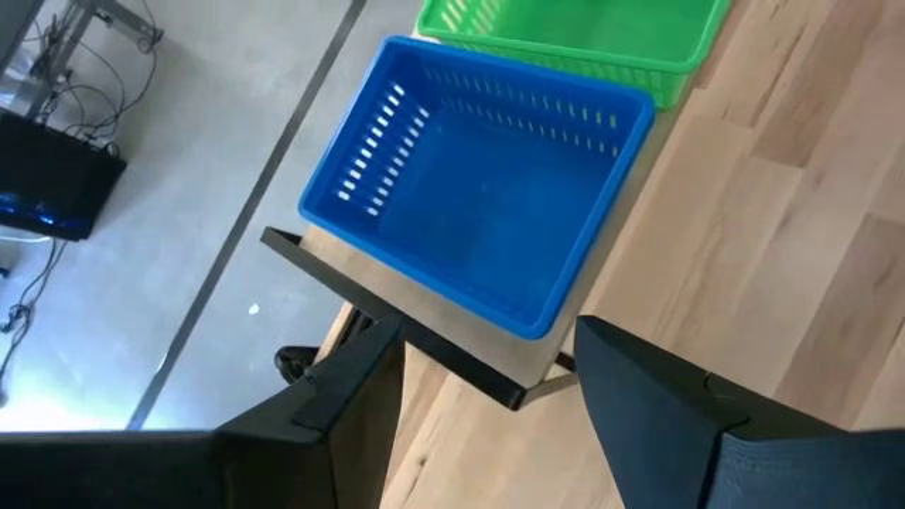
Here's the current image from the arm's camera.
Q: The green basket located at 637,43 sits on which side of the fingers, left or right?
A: right
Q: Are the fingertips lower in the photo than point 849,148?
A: yes
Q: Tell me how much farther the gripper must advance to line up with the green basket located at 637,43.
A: 18.9 cm
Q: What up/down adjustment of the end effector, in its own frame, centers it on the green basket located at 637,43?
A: up: 8.2 cm
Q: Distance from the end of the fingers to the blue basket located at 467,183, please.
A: 17.4 cm
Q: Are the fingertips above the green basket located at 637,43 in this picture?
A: no
